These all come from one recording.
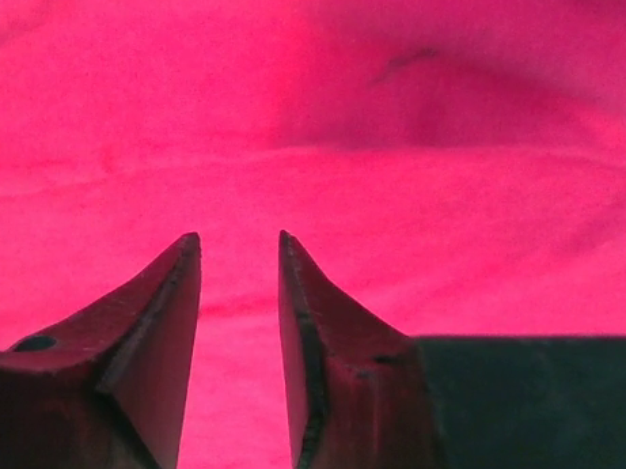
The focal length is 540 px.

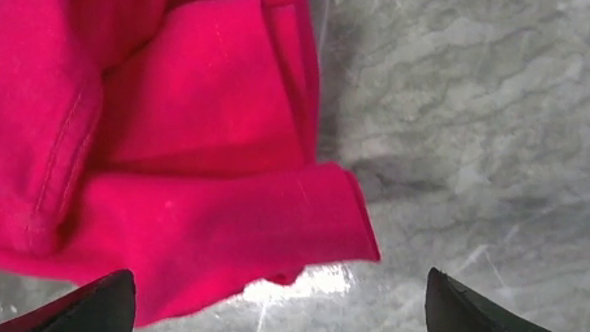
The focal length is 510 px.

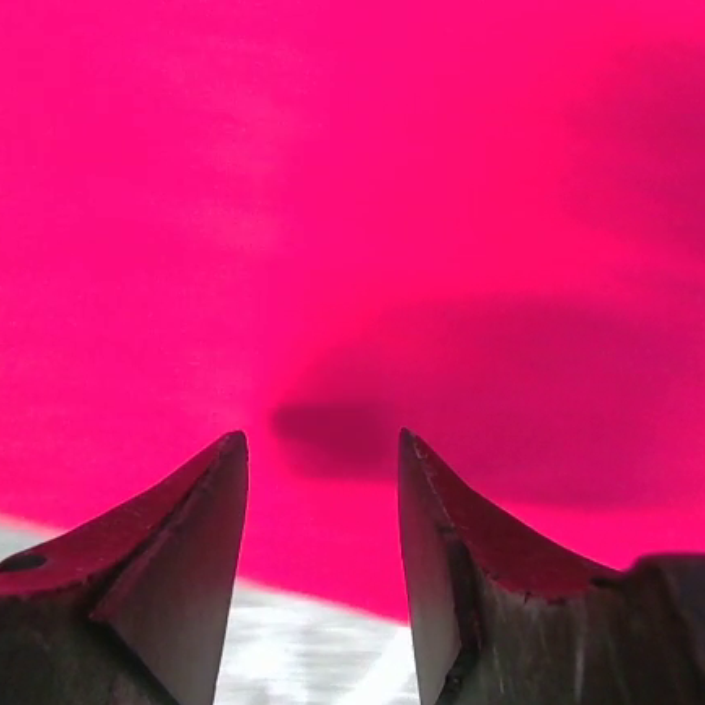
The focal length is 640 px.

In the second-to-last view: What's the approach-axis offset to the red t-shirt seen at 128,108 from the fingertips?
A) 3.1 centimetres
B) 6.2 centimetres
B)
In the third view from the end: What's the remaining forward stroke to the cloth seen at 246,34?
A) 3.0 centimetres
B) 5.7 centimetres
B)
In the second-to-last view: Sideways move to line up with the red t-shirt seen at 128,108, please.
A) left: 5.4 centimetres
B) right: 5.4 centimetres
A)
